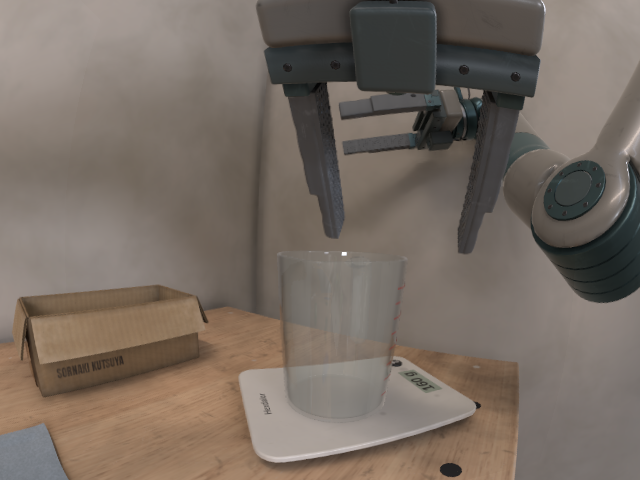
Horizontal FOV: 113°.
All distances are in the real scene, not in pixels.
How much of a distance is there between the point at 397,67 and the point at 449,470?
0.274 meters

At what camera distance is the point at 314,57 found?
0.135 metres

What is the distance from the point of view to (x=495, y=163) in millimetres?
160

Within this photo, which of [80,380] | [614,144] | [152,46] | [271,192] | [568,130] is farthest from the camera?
[271,192]

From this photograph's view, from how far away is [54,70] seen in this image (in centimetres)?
36.0

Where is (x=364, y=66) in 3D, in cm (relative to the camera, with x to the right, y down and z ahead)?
(1.7, -6.7, 11.2)

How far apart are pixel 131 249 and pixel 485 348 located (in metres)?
0.678

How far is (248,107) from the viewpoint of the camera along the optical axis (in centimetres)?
76.2

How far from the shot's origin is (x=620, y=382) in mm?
368

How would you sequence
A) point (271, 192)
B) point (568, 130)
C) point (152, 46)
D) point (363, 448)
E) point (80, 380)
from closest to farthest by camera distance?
point (363, 448) < point (80, 380) < point (568, 130) < point (152, 46) < point (271, 192)

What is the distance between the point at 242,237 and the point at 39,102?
0.544 metres

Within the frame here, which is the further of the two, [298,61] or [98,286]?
[98,286]

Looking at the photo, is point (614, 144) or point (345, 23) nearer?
point (345, 23)

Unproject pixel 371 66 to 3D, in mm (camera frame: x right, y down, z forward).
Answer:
(20, -67, 112)

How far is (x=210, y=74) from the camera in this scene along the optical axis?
0.649m

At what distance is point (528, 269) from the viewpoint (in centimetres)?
48.4

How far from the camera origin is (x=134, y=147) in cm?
52.0

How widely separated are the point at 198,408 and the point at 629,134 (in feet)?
1.505

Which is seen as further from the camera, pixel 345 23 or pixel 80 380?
pixel 80 380

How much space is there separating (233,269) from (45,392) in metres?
0.540

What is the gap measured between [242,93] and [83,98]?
405 millimetres

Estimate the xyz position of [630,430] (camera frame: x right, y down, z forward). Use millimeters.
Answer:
(594, 365, 337)

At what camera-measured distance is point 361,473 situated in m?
0.205
